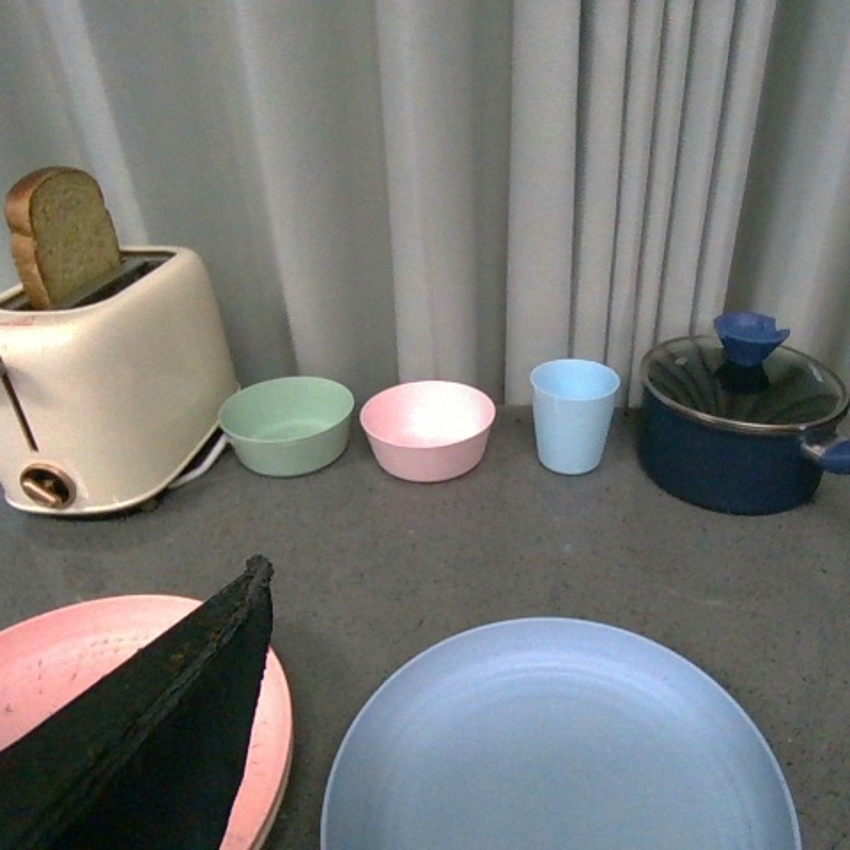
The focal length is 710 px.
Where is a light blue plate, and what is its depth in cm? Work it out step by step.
Pixel: (558, 742)
Edge pixels: (346, 734), (760, 734)
Span in pixels = 760 − 346 = 414 px
Physical span ≈ 21.1 cm
Depth = focal length × physical span / span in pixels = 710 × 21.1 / 414 = 36.2 cm
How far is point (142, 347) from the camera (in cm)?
53.0
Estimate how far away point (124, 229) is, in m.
0.64
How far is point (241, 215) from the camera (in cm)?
66.5
